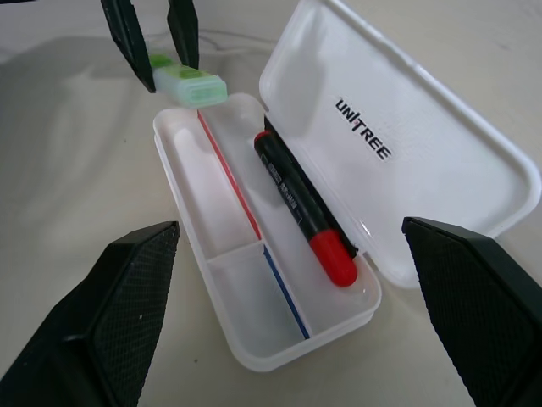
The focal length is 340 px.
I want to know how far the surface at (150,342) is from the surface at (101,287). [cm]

It's about 2.3 cm.

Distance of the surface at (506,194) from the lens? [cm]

Approximately 13.9 cm.

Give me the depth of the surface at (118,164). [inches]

The camera is 9.9 in from the surface at (118,164).

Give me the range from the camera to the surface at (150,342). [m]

About 0.077 m from the camera.

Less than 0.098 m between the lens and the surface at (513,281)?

Yes

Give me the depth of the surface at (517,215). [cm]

That's 13.6 cm.

